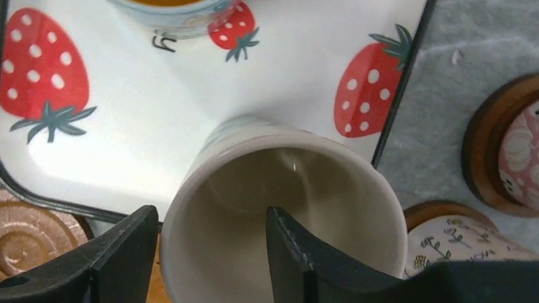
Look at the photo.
Q1. In which direction and by how much should the end effector translate sideways to align with the brown coaster at 5,235 (m)?
A1. Close to 0.157 m left.

Q2. How far is the brown coaster at 5,235 beyond where the jaws currently end, along the gripper axis (m)?
A2. The brown coaster at 5,235: 0.053 m.

